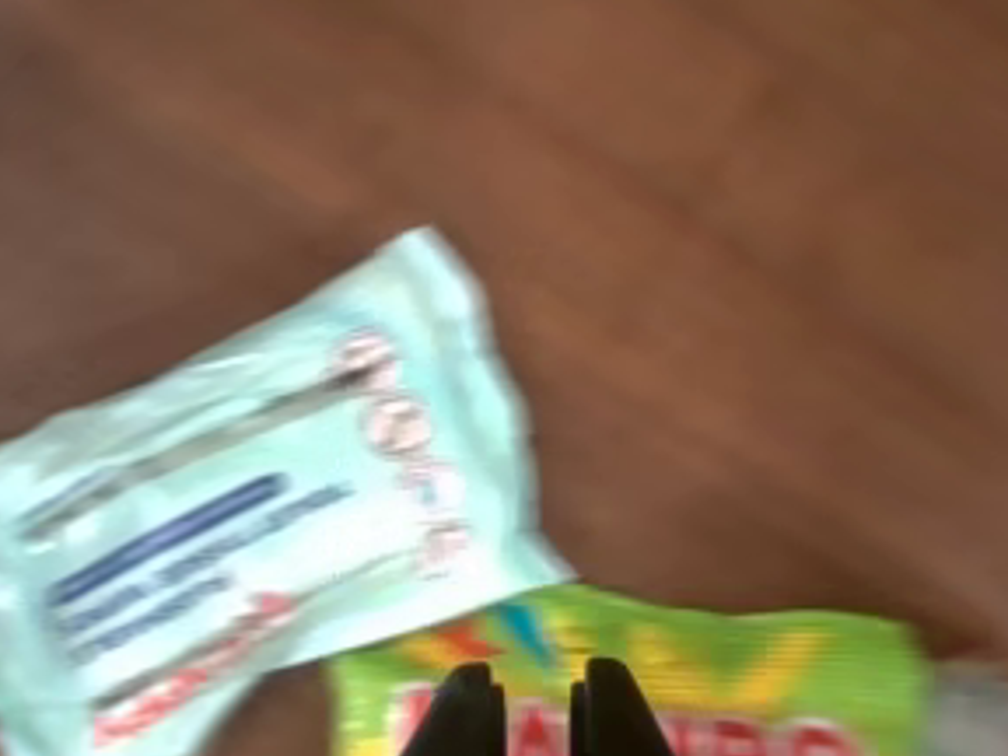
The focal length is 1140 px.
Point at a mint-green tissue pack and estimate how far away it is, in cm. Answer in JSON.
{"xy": [267, 512], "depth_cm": 23.3}
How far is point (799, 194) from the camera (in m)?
0.30
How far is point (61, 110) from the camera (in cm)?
25.4
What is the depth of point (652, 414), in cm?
28.5
